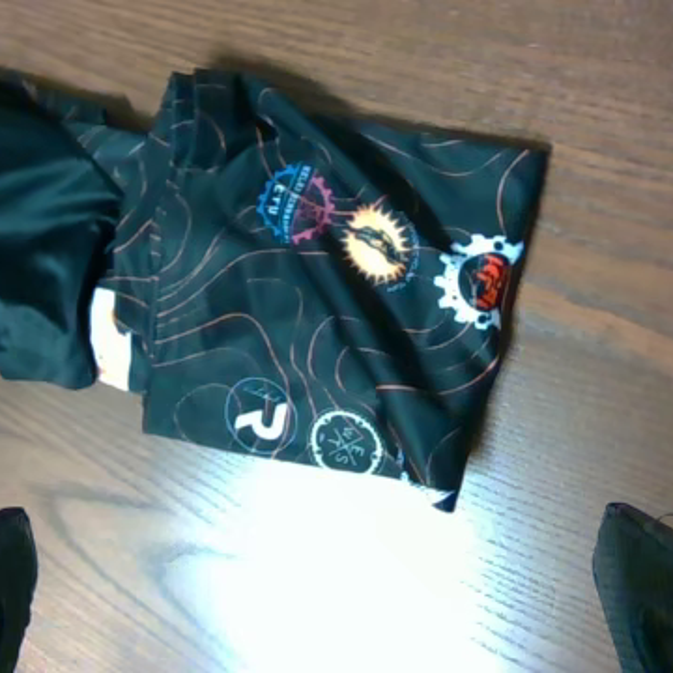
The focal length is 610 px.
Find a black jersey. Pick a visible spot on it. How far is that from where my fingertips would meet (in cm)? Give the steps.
Where the fingertips would meet: pixel (309, 556), depth: about 9.5 cm
Black jersey: pixel (305, 262), depth: about 31.3 cm
Ahead = object depth - fingertip depth = 31.3 - 9.5 = 21.8 cm
Right of the fingertips: about -0.2 cm
Down from the fingertips: about -7.1 cm
Distance = sqrt(ahead^2 + right^2 + down^2) = sqrt(21.8^2 + (-0.2)^2 + (-7.1)^2) = 22.9 cm
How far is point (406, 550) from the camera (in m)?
0.332
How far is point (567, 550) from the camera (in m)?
0.299
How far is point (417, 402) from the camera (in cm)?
29.6
